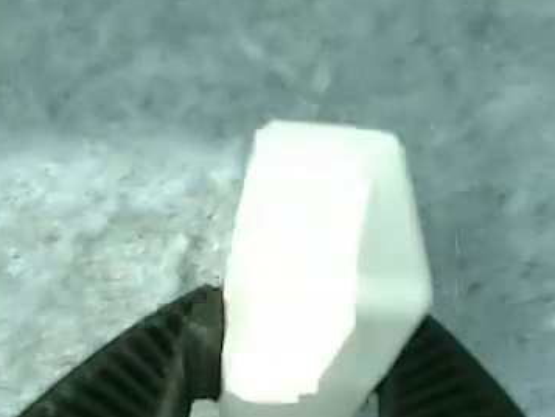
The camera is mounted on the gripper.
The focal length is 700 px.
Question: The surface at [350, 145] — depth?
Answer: 109 mm

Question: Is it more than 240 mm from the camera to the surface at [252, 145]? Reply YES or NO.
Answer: NO

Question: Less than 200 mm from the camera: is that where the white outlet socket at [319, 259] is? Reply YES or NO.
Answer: YES

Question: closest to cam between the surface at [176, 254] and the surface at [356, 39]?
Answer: the surface at [356, 39]

